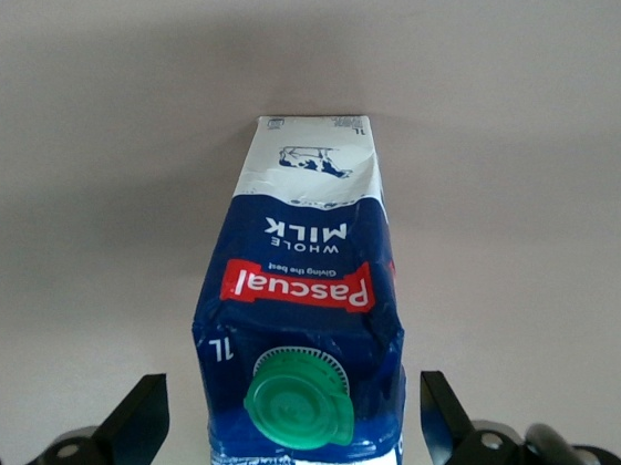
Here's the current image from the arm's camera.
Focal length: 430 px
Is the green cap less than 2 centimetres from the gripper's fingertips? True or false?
False
